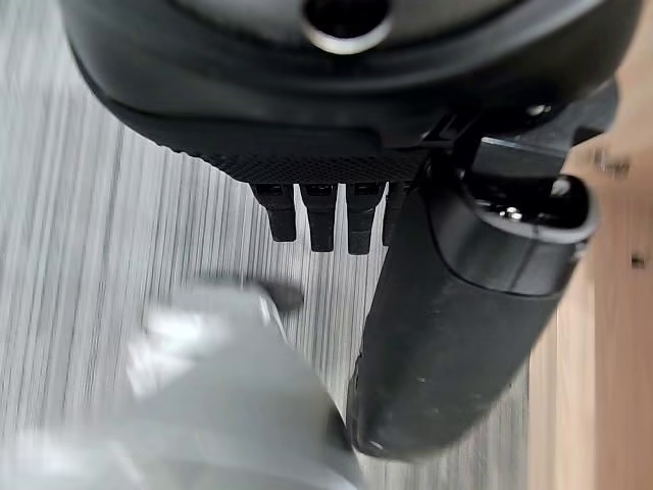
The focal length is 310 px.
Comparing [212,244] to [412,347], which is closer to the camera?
[412,347]

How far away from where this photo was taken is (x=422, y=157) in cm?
6.5

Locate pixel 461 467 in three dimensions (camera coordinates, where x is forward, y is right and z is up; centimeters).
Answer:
(64.3, 24.8, -43.6)

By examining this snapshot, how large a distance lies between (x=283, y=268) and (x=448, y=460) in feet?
1.689

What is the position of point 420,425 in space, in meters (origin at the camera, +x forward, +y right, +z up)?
(0.080, 0.020, -0.044)

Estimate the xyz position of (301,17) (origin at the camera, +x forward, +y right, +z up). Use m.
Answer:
(0.043, -0.006, 0.033)

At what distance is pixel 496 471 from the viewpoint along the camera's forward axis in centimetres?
67.2

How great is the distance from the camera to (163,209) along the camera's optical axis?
0.521m

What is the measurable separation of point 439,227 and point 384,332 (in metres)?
0.030

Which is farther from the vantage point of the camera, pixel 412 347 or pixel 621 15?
pixel 412 347

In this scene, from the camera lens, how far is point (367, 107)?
0.171 feet

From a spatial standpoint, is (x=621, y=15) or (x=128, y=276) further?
(x=128, y=276)

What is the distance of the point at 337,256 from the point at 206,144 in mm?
546

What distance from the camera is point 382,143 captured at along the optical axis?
61 mm

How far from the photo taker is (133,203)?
50.8cm

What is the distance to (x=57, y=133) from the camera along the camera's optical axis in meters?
0.484

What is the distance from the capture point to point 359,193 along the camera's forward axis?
4.45 inches

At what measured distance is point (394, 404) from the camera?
0.079 m

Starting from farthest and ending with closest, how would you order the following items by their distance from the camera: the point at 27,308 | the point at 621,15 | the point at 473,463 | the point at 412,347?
the point at 473,463 → the point at 27,308 → the point at 412,347 → the point at 621,15

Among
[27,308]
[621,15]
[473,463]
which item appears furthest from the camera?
[473,463]

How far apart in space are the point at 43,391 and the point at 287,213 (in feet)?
1.772

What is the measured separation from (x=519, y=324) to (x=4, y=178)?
26.81 inches

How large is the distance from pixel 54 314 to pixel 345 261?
466 millimetres
